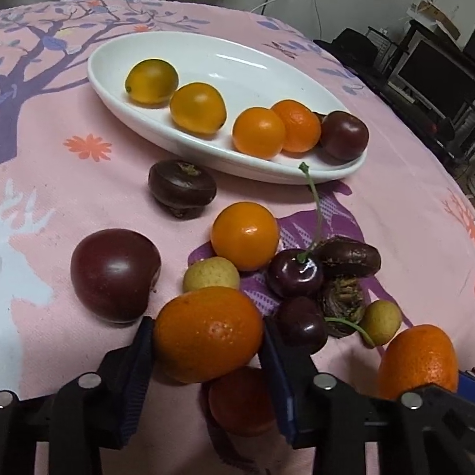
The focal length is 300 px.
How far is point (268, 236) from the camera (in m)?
0.143
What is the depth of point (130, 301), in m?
0.110
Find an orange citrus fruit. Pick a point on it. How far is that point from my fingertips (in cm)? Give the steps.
Where the fingertips would meet: pixel (205, 329), depth ~ 13.1 cm
Orange citrus fruit: pixel (211, 345), depth ~ 9.6 cm
Forward = object depth - fingertip depth = 9.6 - 13.1 = -3.5 cm
Right of the fingertips ~ 0.2 cm
Down from the fingertips ~ -0.4 cm
Distance = sqrt(forward**2 + right**2 + down**2) = sqrt((-3.5)**2 + 0.2**2 + (-0.4)**2) = 3.5 cm
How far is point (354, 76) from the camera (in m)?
0.449
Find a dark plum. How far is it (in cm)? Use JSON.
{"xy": [344, 136], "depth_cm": 20.3}
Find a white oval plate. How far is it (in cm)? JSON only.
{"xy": [259, 68], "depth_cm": 30.6}
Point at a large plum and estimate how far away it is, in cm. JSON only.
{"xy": [113, 275], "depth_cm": 10.7}
